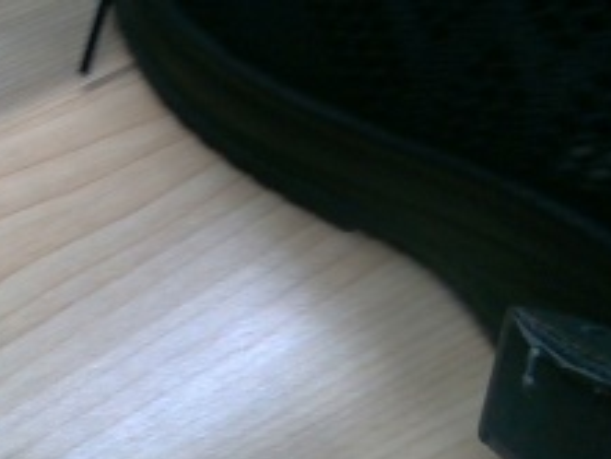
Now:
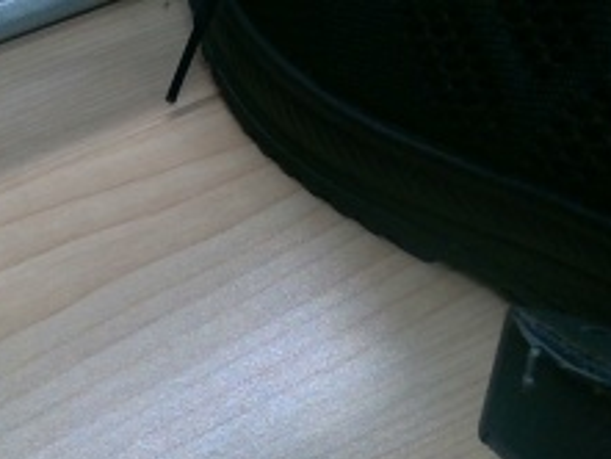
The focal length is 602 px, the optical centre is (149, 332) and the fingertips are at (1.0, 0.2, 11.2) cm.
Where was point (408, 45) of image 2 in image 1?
[309, 7]
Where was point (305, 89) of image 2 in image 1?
[214, 57]
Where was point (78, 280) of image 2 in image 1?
out of view
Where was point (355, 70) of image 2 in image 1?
[261, 35]
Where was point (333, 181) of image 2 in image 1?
[250, 151]
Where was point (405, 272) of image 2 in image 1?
[325, 242]
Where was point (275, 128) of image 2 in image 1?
[190, 98]
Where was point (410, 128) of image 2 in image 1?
[318, 94]
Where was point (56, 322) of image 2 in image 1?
out of view
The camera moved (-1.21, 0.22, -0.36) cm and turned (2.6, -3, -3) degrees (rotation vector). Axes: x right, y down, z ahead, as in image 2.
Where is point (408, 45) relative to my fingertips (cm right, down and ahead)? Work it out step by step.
Same point in image 1: (309, 7)
Lens distortion: small
Without the rotation = (309, 7) rotated by (-2.6, 3, 3) degrees = (355, 46)
Parallax in x = 355 - 408 = -53 px
Pixels from centre = 355 - 149 = 206 px
Depth = (focal length × move right - pixels from centre × move ahead) / parallax = (602 × (-1.21) - 206 × (-0.36)) / (-53) = (-728.42 - (-74.16)) / (-53) = -654.26 / (-53) = 12.3 cm
Right of the camera = (x - centre x) × depth / focal length = (408 - 149) × 12.3 / 602 = 5.3 cm
Down from the camera = (y - centre y) × depth / focal length = (45 - 332) × 12.3 / 602 = -5.9 cm
From the fingertips = (right, down, depth) - fingertips = (5.3, -5.9, 12.3) - (1.0, 0.2, 11.2) = (4.3, -6.1, 1.1) cm
Would closing now pinch that exact spot? no
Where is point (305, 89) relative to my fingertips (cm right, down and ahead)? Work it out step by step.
Same point in image 1: (214, 57)
Lens distortion: small
Without the rotation = (214, 57) rotated by (-2.6, 3, 3) degrees = (258, 92)
Parallax in x = 258 - 305 = -47 px
Pixels from centre = 258 - 149 = 109 px
Depth = (focal length × move right - pixels from centre × move ahead) / parallax = (602 × (-1.21) - 109 × (-0.36)) / (-47) = (-728.42 - (-39.24)) / (-47) = -689.18 / (-47) = 14.7 cm
Right of the camera = (x - centre x) × depth / focal length = (305 - 149) × 14.7 / 602 = 3.8 cm
Down from the camera = (y - centre y) × depth / focal length = (89 - 332) × 14.7 / 602 = -5.9 cm
From the fingertips = (right, down, depth) - fingertips = (3.8, -5.9, 14.7) - (1.0, 0.2, 11.2) = (2.8, -6.1, 3.5) cm
Would closing now pinch that exact spot? no
